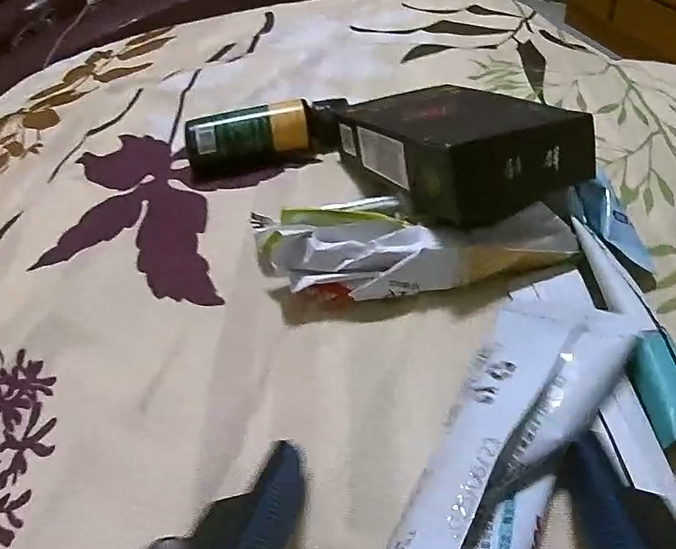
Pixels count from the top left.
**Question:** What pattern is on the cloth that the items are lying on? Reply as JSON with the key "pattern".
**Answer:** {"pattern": "leaves and flowers"}

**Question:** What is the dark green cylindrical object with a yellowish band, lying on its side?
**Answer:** It is a bottle with a black cap.

**Question:** Which of these two is further from the camera: the spot at pixel (x=14, y=397), the flowered tablecloth @ (x=9, y=277)? Format: JSON
**Answer:** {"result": "flowered tablecloth @ (x=9, y=277)"}

**Question:** Find the depth of the green-yellow bottle @ (x=247, y=136). Use m. Format: JSON
**Answer:** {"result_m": 0.202}

**Question:** Please tell me the depth of the spot @ (x=378, y=259) as seen from the camera. Use m. Format: JSON
**Answer:** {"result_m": 0.145}

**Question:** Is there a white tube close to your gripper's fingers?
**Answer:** Yes, there is.

**Question:** Where along the depth axis is the black box @ (x=470, y=154), counting from the camera, in m? Format: JSON
**Answer:** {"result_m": 0.129}

